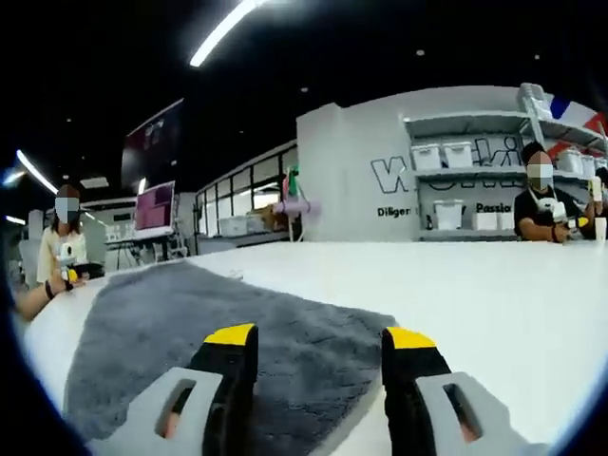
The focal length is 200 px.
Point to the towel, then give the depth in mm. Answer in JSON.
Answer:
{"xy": [190, 332], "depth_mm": 176}

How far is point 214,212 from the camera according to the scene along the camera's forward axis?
17.861 ft

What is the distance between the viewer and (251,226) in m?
2.665

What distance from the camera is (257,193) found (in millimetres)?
4691

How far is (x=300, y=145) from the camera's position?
292.3cm

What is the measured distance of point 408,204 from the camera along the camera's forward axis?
91.47 inches

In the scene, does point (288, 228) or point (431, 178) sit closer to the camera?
point (431, 178)

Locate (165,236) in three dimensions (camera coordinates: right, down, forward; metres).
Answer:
(-0.734, -0.014, 0.784)

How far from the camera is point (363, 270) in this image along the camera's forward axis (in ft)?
1.490

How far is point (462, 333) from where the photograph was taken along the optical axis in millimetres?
151

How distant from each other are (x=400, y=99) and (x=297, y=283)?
2928mm

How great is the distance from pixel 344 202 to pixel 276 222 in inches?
41.15

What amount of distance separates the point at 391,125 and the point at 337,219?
5.077 feet

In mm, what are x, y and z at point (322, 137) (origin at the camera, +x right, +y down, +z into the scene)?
(97, -1513, 2724)

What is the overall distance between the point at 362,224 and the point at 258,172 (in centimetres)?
309.2

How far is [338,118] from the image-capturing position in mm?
2553

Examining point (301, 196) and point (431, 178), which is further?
point (301, 196)

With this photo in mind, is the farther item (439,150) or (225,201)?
(225,201)
